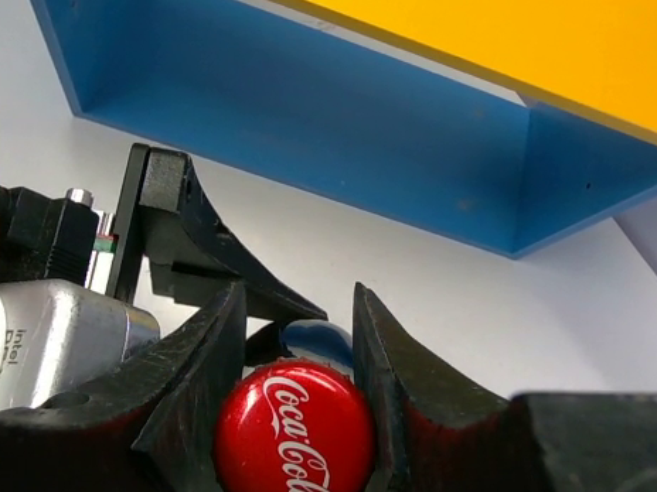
The red Coca-Cola cap at 293,447 is how far from the camera in centimetres?
Answer:
about 9.0 cm
how far away is the red Coca-Cola cap at 293,447 from the point at 177,481
Give it in centimetres.
Answer:
about 2.0 cm
distance the point at 266,378 and the point at 295,120
Give it in centimetres.
Answer:
about 54.8 cm
Find the distance between the point at 295,120 and the camera. Give it in centimetres.
Answer:
about 61.5 cm
How much distance lies between the point at 74,407 and the point at 484,94, point to point in centimetres?
Answer:
about 69.3 cm
